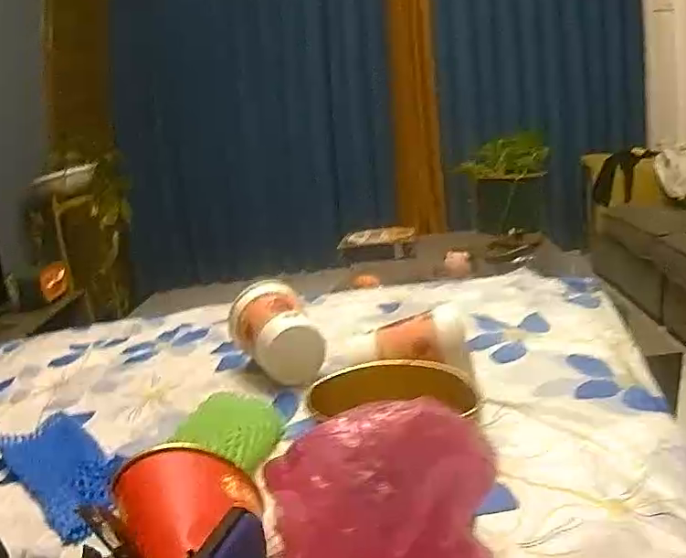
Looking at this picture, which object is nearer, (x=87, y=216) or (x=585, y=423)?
(x=585, y=423)

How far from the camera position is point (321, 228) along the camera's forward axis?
3.345 meters

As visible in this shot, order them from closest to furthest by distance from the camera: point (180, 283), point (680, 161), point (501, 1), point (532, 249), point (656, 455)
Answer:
1. point (656, 455)
2. point (532, 249)
3. point (680, 161)
4. point (501, 1)
5. point (180, 283)

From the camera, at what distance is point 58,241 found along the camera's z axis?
224.7 cm

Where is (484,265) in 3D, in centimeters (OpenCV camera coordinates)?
(24.8, -2.5, 97.7)

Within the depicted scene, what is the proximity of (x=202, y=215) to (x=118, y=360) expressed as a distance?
2.912m

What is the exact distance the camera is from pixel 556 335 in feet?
1.528

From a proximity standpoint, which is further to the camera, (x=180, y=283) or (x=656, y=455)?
(x=180, y=283)

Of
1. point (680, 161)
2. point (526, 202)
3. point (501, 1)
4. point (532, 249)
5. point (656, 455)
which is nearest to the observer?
point (656, 455)

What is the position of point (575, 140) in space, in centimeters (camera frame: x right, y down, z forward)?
(132.6, -85.8, 308.5)

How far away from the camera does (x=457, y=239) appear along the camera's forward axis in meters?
1.929

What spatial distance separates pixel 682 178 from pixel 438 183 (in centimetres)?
140.6

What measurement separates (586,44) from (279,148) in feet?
6.235

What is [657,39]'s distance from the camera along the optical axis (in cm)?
268.3

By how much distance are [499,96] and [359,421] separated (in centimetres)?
322.2

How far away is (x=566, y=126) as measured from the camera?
307.5 cm

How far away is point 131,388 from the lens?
0.490 metres

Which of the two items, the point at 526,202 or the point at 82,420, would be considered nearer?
the point at 82,420

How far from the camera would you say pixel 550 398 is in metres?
0.361

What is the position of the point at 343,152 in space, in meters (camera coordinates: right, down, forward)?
(-0.015, -0.732, 3.236)

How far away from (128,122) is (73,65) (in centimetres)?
58.8

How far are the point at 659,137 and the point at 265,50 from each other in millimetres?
2332

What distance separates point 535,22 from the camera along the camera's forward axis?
2.945m
